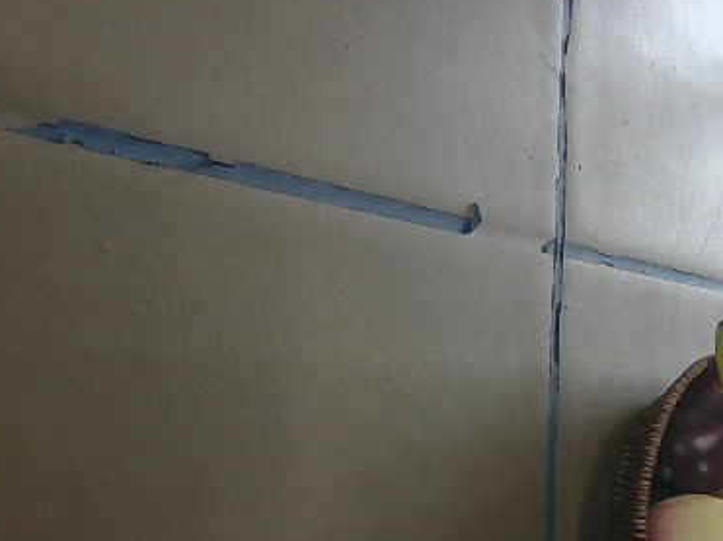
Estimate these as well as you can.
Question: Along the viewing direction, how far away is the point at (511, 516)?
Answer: 52.9 cm.

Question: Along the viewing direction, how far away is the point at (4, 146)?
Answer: 33.1 cm.

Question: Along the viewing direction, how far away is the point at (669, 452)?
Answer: 59.7 cm.

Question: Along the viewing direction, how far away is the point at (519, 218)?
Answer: 54.7 cm.

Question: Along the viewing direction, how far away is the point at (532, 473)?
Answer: 54.7 cm.

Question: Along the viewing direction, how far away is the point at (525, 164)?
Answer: 55.5 cm.

